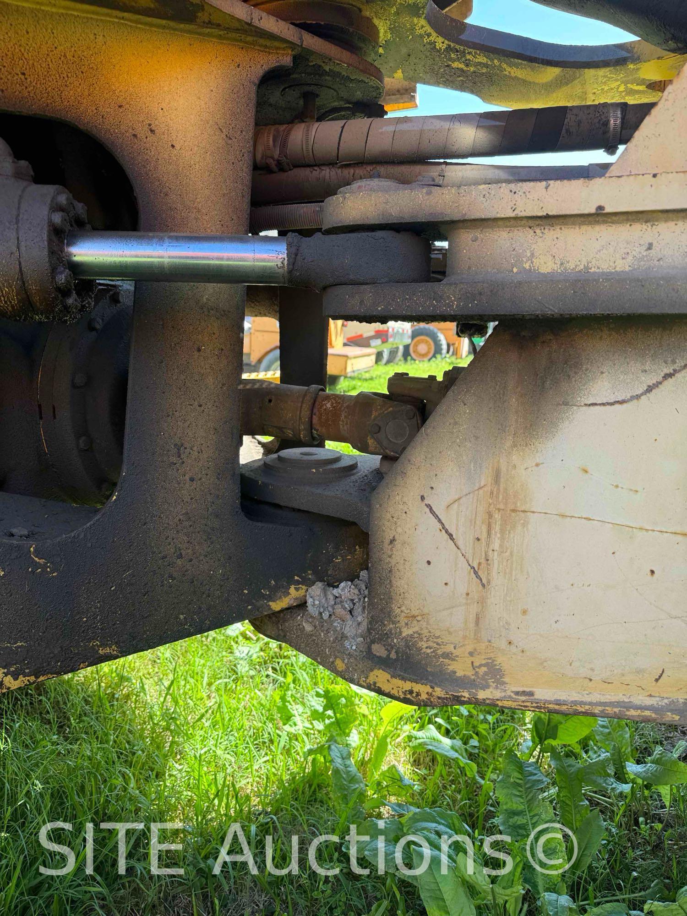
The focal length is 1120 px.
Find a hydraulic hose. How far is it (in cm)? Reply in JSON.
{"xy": [447, 135], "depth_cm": 147.9}
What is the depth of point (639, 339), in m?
1.25
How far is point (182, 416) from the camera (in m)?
1.40
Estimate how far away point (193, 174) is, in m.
1.37
